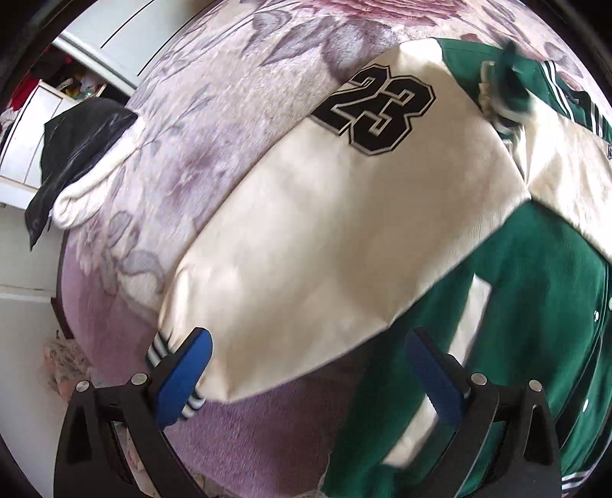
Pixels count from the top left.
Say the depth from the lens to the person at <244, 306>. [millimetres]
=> No person visible.
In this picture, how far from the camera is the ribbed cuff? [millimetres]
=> 211
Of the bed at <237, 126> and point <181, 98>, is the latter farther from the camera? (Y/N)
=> Y.
